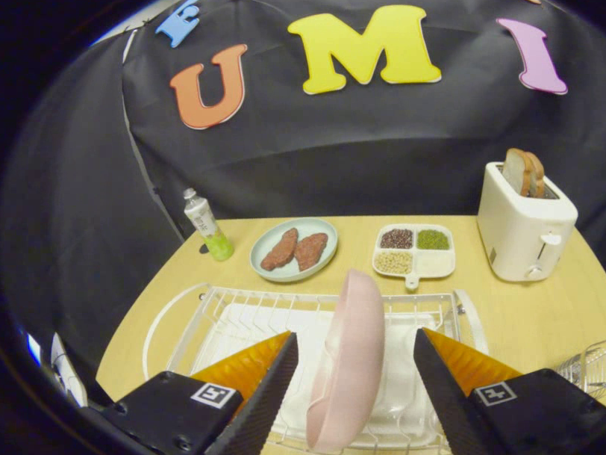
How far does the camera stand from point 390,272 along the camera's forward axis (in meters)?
0.403

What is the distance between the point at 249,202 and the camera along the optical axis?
2.562 ft

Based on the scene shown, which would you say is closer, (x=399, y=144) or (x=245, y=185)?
(x=399, y=144)

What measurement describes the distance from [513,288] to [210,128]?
2.919ft

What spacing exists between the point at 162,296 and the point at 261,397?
1.963 ft

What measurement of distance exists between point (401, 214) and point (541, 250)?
42.8 centimetres

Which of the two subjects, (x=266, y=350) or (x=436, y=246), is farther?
(x=436, y=246)

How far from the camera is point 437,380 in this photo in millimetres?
74

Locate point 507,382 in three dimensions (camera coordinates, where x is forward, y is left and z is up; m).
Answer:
(0.043, -0.069, -0.065)

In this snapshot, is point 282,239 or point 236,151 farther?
point 236,151

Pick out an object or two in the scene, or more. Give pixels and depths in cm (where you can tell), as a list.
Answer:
- small wire basket (593, 362)
- white wire dish rack (224, 317)
- pink plate (348, 362)
- small green bottle (207, 228): 52.6 cm

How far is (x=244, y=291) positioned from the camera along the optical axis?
0.373 metres

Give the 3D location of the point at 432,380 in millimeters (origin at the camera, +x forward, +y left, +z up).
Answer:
(80, -57, -85)

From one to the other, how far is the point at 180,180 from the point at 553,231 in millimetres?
1041

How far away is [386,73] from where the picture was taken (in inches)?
16.78

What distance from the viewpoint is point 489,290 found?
30.7 centimetres

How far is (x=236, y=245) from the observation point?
653 millimetres

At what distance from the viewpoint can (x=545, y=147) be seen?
34.9 cm
